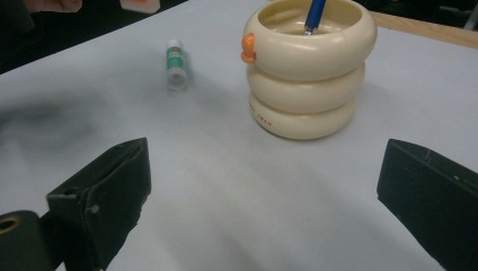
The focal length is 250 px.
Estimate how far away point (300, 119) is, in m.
0.205
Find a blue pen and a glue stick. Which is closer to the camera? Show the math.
Blue pen: pixel (309, 24), depth ≈ 20.7 cm
Glue stick: pixel (175, 53), depth ≈ 32.6 cm
Depths: 20.7 < 32.6
Closer to the camera: blue pen
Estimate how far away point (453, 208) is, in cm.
6.3
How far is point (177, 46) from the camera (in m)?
0.342
